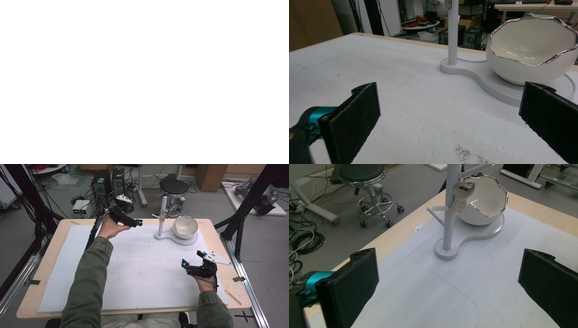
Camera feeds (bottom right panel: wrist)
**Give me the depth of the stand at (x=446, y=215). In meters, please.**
roughly 0.27 meters

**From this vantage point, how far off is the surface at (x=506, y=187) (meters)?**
roughly 1.66 meters

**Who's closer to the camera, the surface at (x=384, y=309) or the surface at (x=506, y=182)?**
the surface at (x=384, y=309)

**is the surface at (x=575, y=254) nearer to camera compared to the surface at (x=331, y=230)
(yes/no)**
yes

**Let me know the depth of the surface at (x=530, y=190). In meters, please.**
roughly 1.63 meters

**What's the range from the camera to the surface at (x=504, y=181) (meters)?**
roughly 1.74 meters

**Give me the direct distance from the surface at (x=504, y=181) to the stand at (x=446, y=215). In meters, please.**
roughly 1.82 meters

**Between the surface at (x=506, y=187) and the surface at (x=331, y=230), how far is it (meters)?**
roughly 1.83 meters

